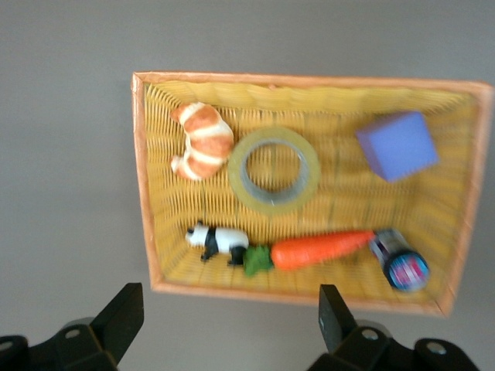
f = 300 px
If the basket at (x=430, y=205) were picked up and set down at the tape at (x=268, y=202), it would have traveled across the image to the left.
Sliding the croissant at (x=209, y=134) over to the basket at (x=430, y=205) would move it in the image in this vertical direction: down.
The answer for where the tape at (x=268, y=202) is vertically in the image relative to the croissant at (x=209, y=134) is down.
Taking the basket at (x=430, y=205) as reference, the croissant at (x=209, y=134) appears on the left side in the photo.
